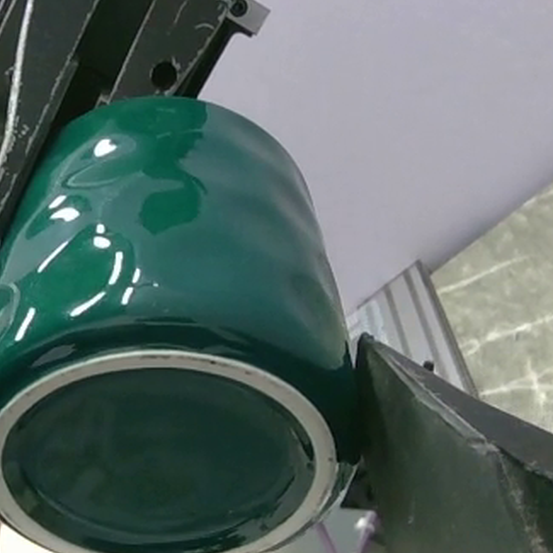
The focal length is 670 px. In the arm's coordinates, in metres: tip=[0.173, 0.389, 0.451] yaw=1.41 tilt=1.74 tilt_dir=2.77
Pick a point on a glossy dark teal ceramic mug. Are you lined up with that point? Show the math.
Glossy dark teal ceramic mug: pixel (157, 399)
Going straight down, the gripper lands at: (159, 352)
Offset right in the picture ~ 0.010 m
Offset up in the picture ~ -0.027 m
Picture right, in the arm's axes = (cos(yaw), sin(yaw)) = (cos(1.41), sin(1.41)) = (0.160, 0.987)
Picture up, in the arm's axes = (-sin(yaw), cos(yaw)) = (-0.987, 0.160)
Move = offset right * picture right + offset up * picture up = 0.010 * (0.160, 0.987) + (-0.027) * (-0.987, 0.160) = (0.028, 0.006) m
New position = tip + move = (0.173, 0.389) + (0.028, 0.006) = (0.201, 0.395) m
Distance to move = sqrt(0.028**2 + 0.006**2) = 0.029 m
Lined up (within 0.02 m)? 0.029 >= 0.02, so no
